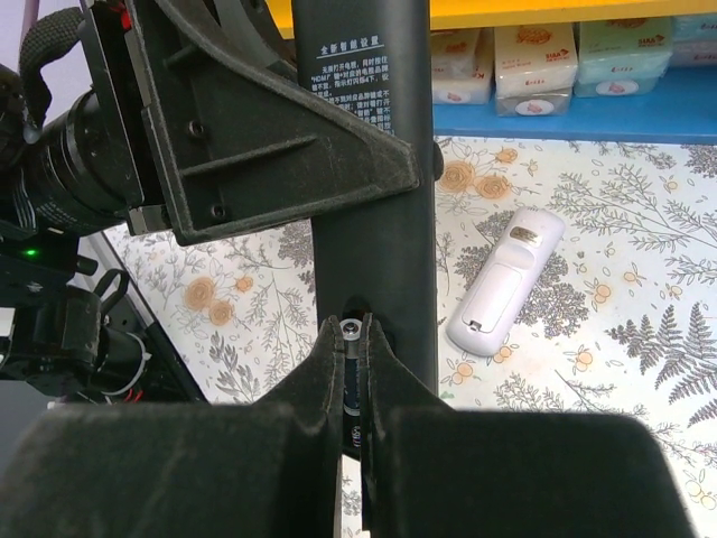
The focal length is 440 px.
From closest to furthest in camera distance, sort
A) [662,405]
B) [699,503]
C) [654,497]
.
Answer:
1. [654,497]
2. [699,503]
3. [662,405]

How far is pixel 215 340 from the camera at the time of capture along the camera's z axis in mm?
456

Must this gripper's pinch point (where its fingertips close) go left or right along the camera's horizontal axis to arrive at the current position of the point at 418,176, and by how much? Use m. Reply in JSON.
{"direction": "right", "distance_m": 0.019}

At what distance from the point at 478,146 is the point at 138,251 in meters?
0.422

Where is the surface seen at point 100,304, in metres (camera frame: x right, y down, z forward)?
(-0.236, 0.028, 0.399)

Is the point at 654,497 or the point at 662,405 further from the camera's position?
the point at 662,405

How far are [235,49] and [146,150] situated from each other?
4.8 centimetres

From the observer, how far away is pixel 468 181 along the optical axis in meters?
0.444

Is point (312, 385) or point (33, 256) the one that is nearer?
point (312, 385)

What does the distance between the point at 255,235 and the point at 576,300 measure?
0.332m

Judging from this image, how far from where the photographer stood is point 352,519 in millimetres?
349

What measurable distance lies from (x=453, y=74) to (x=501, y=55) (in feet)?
0.163

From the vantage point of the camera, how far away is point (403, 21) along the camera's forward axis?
0.131 metres

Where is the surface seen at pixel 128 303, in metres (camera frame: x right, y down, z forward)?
(-0.267, 0.034, 0.506)

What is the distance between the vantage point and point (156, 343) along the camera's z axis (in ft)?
1.558

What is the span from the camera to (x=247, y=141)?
0.152m

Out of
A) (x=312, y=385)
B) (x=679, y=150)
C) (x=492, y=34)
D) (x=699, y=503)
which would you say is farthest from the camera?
(x=492, y=34)

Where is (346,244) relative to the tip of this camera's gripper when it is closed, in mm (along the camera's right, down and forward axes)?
(-3, -29, 1)

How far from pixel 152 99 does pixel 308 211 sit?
6.5 cm

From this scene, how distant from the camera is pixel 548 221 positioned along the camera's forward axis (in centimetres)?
38.1

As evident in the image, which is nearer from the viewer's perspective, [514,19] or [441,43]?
[514,19]

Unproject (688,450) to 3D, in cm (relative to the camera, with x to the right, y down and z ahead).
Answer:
(23.0, 12.3, 30.3)

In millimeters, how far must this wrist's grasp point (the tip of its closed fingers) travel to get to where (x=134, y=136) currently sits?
104

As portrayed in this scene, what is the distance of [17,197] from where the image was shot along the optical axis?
0.212m

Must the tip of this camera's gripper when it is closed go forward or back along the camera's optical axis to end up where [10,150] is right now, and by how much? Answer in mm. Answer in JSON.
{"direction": "forward", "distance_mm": 36}

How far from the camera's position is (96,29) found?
0.149 m

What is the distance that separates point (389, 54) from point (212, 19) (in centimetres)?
6.8
